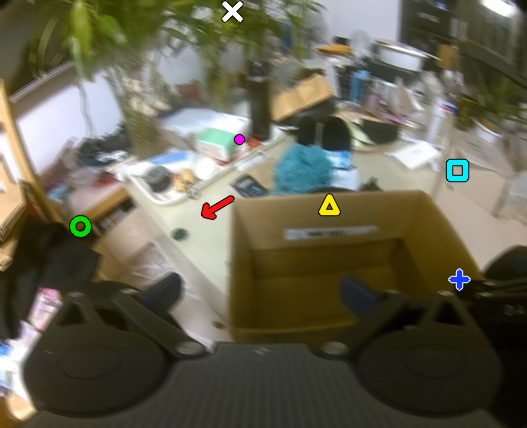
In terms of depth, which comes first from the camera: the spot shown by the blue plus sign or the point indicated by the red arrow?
The spot shown by the blue plus sign

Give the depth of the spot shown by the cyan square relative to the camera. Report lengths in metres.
Approximately 1.073 metres

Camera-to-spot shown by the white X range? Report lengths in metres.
Approximately 0.546 metres

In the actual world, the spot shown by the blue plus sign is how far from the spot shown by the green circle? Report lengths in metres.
Approximately 0.952 metres

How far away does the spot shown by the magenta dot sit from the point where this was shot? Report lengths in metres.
Approximately 0.598 metres

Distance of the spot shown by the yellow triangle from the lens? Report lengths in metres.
Approximately 0.290 metres

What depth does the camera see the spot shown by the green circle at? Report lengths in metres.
Approximately 0.678 metres

